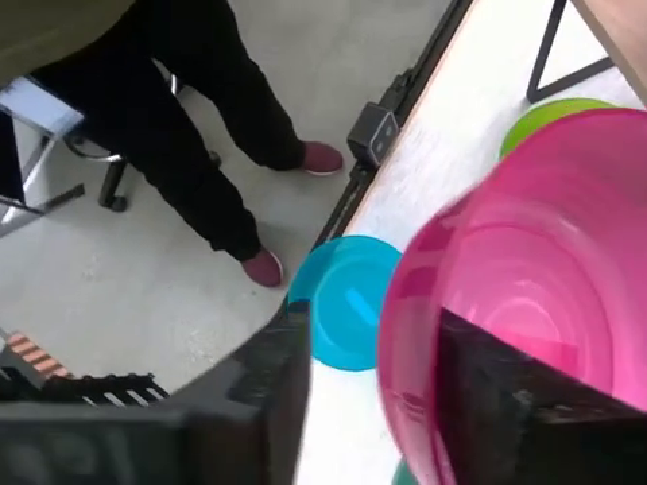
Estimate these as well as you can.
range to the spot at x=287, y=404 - 7.3 centimeters
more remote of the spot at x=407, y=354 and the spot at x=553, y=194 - The spot at x=553, y=194
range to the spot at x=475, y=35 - 45.7 centimeters
